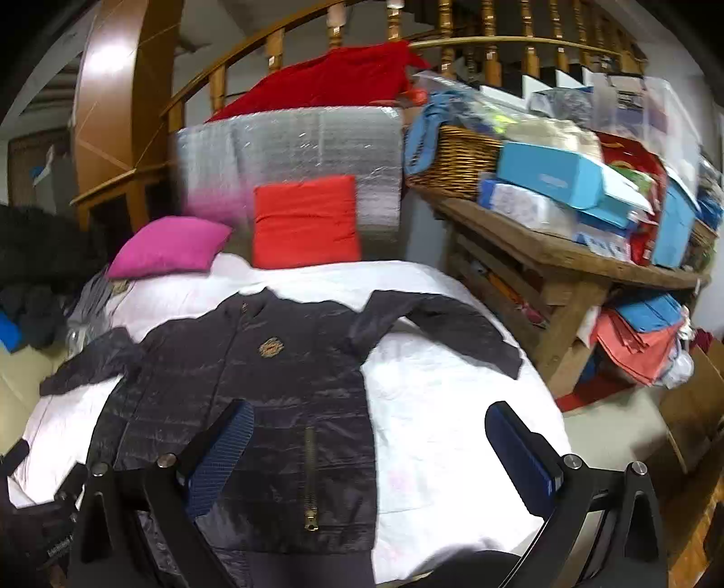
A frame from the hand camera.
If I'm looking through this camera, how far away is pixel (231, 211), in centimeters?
Depth: 102.7cm.
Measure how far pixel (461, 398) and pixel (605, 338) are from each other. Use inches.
Around 30.0in.
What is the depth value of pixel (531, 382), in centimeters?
I'd say 47.8cm.
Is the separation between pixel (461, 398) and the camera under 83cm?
yes
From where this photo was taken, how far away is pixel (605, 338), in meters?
Somewhere near 0.737m.
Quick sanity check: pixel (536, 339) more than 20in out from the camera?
yes
